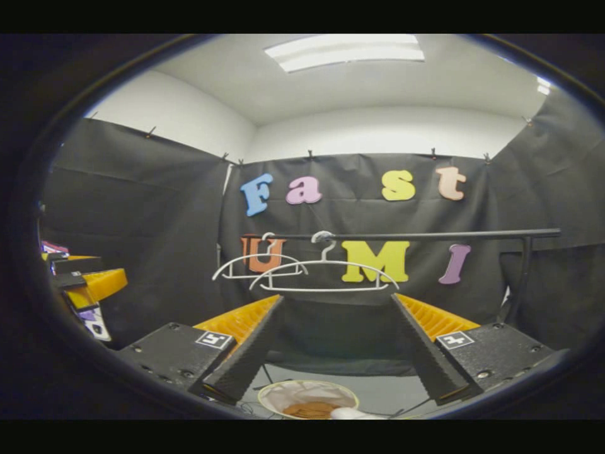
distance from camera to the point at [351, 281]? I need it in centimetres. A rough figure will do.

It's about 100 cm away.

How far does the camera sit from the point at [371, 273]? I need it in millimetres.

It's roughly 959 mm from the lens.

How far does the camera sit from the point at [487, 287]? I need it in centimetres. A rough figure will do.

Depth: 57 cm.

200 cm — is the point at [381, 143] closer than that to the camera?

Yes

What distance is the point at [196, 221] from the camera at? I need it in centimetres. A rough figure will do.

Roughly 106 cm.

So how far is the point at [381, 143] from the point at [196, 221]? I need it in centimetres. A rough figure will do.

Estimated: 132 cm.

